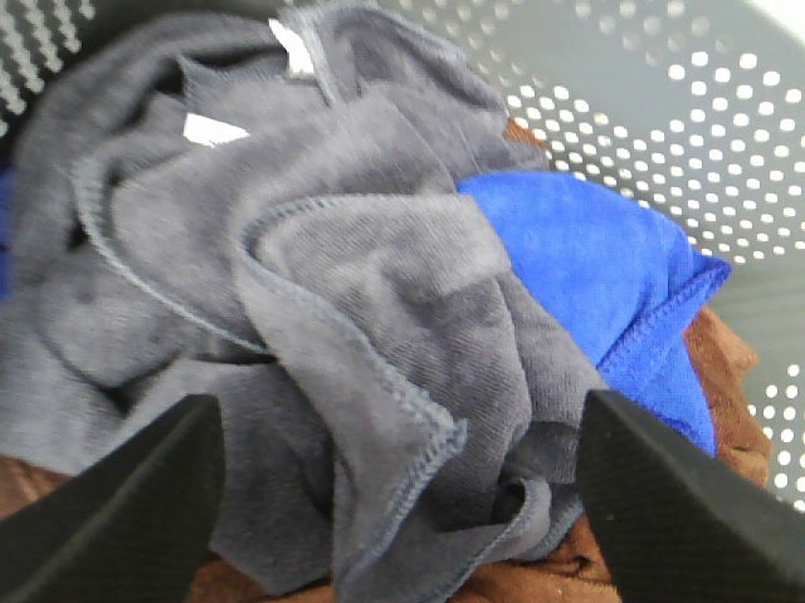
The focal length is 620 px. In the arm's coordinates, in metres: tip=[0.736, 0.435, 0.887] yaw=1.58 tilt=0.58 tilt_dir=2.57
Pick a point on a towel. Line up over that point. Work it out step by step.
Towel: pixel (608, 264)
Where the gripper would land: (375, 426)
Error right in the image ~ 0.121 m
Error up in the image ~ 0.051 m
Image right, in the arm's axes = (cos(yaw), sin(yaw)) = (cos(1.58), sin(1.58)) = (-0.009, 1.000)
Image up, in the arm's axes = (-sin(yaw), cos(yaw)) = (-1.000, -0.009)
Move = error right * image right + error up * image up = 0.121 * (-0.009, 1.000) + 0.051 * (-1.000, -0.009) = (-0.052, 0.121) m
Target = tip + move = (0.736, 0.435) + (-0.052, 0.121) = (0.684, 0.556) m
Distance to move = sqrt((-0.052)**2 + 0.121**2) = 0.132 m
Already lined up (within 0.02 m)? 0.132 >= 0.02, so no
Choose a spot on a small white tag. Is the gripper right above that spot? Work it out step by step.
Small white tag: pixel (203, 131)
Where the gripper would land: (375, 426)
Error right in the image ~ -0.035 m
Error up in the image ~ 0.087 m
Image right, in the arm's axes = (cos(yaw), sin(yaw)) = (cos(1.58), sin(1.58)) = (-0.009, 1.000)
Image up, in the arm's axes = (-sin(yaw), cos(yaw)) = (-1.000, -0.009)
Move = error right * image right + error up * image up = -0.035 * (-0.009, 1.000) + 0.087 * (-1.000, -0.009) = (-0.087, -0.036) m
Target = tip + move = (0.736, 0.435) + (-0.087, -0.036) = (0.649, 0.399) m
Distance to move = sqrt((-0.087)**2 + (-0.036)**2) = 0.094 m
Lined up (within 0.02 m)? 0.094 >= 0.02, so no
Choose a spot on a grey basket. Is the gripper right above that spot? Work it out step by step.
Grey basket: pixel (667, 101)
Where the gripper would land: (375, 426)
Error right in the image ~ 0.125 m
Error up in the image ~ 0.108 m
Image right, in the arm's axes = (cos(yaw), sin(yaw)) = (cos(1.58), sin(1.58)) = (-0.009, 1.000)
Image up, in the arm's axes = (-sin(yaw), cos(yaw)) = (-1.000, -0.009)
Move = error right * image right + error up * image up = 0.125 * (-0.009, 1.000) + 0.108 * (-1.000, -0.009) = (-0.109, 0.124) m
Target = tip + move = (0.736, 0.435) + (-0.109, 0.124) = (0.627, 0.559) m
Distance to move = sqrt((-0.109)**2 + 0.124**2) = 0.165 m
Lined up (within 0.02 m)? 0.165 >= 0.02, so no
